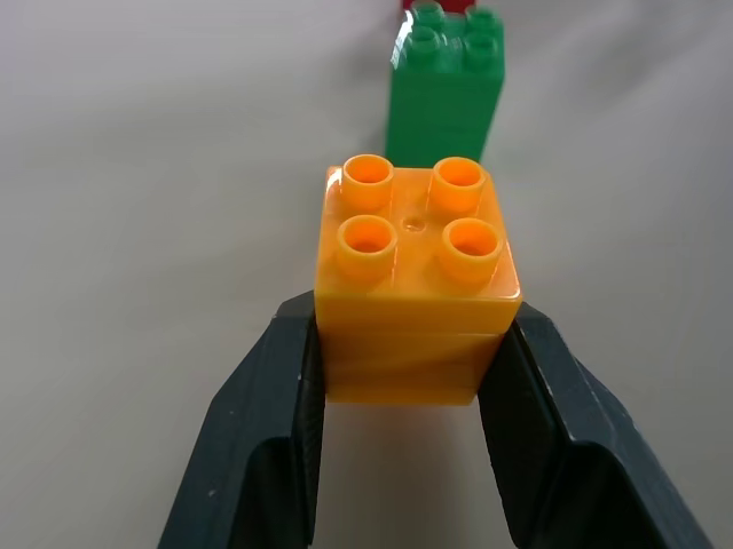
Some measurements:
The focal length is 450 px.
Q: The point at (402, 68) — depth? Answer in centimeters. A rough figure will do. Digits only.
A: 12
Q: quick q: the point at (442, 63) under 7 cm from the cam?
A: no
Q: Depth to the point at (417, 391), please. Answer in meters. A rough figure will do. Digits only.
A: 0.09
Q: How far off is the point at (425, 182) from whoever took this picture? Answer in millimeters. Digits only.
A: 89
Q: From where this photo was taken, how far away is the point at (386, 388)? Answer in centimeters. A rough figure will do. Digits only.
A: 9
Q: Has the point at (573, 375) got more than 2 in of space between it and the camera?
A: yes
